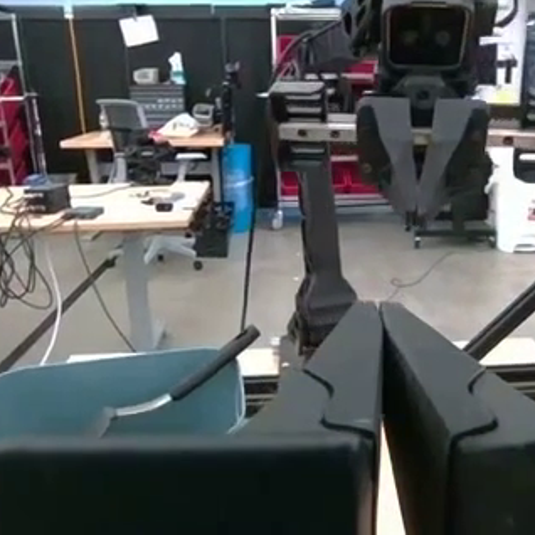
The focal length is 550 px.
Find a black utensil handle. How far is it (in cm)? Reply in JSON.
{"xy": [241, 342], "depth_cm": 62.0}
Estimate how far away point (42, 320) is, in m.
2.97
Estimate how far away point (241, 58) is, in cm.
461.4
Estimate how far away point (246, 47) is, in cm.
460.2
